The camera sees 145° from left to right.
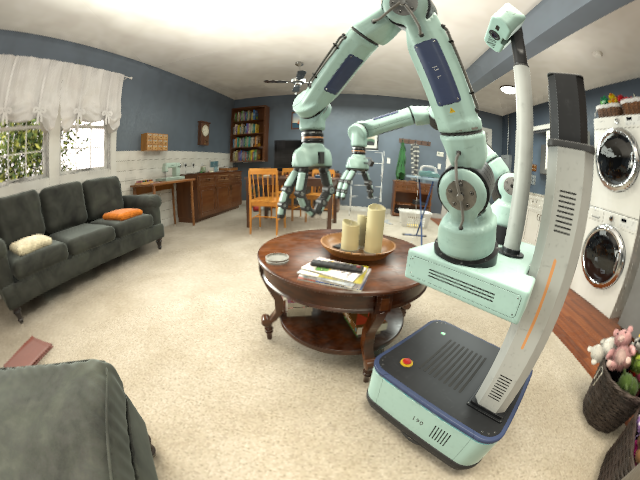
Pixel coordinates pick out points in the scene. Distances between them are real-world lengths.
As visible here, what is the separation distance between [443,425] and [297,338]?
73.6cm

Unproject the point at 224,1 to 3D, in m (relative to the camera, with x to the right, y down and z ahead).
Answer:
(-0.891, -2.225, 1.477)

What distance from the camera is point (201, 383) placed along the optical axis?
917 mm

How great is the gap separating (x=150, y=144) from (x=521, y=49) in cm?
394.9

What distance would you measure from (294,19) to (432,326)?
2986 mm

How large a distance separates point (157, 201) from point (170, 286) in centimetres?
121.0

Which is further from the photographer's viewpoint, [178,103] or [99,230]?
[178,103]

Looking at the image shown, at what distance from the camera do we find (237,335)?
4.245ft

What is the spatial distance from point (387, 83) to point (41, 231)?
534.0 cm

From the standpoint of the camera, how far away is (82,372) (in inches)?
14.19

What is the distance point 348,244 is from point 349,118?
4590 millimetres

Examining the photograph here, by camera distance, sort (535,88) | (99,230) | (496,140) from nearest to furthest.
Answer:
(99,230)
(535,88)
(496,140)

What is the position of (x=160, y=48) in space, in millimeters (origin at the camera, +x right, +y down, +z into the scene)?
(-2045, -2455, 2106)

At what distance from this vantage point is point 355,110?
4841mm

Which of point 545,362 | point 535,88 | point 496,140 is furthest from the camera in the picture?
point 496,140

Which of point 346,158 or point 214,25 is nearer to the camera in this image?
point 214,25

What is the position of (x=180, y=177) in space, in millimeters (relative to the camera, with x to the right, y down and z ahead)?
(-2100, -941, 3320)

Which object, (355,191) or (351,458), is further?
(355,191)

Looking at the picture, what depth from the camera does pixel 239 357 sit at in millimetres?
1124

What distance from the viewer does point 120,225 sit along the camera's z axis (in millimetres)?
1883

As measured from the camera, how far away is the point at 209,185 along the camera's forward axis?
13.098 ft

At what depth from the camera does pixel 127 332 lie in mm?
1134

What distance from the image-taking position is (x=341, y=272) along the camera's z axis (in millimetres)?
905
